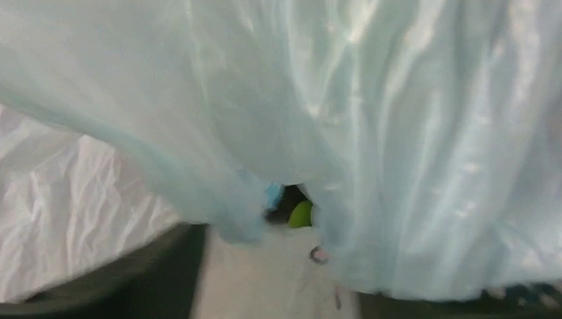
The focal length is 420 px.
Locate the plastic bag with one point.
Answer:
(453, 115)

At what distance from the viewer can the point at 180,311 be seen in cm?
11.7

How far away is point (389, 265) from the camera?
0.313ft

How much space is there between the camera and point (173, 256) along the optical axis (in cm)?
10.9

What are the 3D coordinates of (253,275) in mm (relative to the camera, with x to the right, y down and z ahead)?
(-20, 85, 301)

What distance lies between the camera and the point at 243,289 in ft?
1.00

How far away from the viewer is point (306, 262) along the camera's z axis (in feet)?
0.87

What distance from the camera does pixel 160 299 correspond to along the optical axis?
0.326ft

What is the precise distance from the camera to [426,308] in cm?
6.6

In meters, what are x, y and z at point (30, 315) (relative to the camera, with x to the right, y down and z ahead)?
(-0.033, 0.020, 0.054)

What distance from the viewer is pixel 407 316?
74 mm
